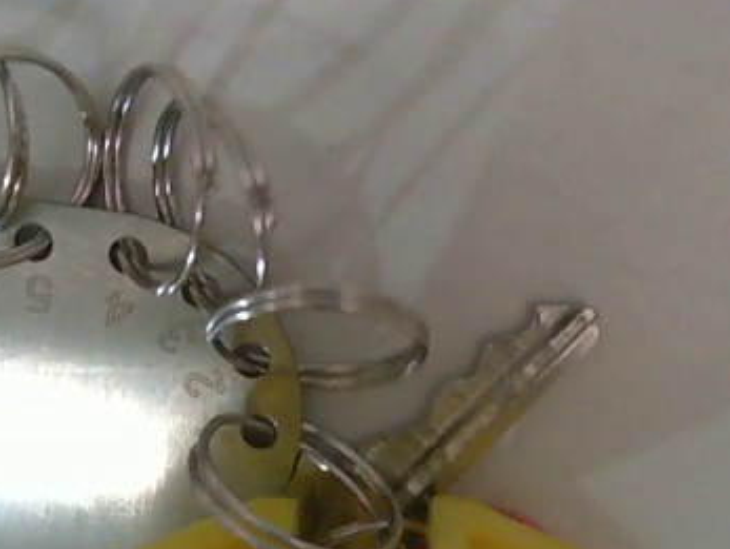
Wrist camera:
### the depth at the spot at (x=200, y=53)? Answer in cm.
9.0 centimetres, roughly.

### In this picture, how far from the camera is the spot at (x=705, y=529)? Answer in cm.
About 10.1 centimetres from the camera.

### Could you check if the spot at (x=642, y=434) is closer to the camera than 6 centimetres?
no

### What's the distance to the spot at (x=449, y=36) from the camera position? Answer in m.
Somewhere near 0.089 metres.

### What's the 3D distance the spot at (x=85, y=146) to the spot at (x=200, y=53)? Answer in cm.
About 1.7 centimetres.

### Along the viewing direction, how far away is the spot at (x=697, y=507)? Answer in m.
That's 0.100 metres.

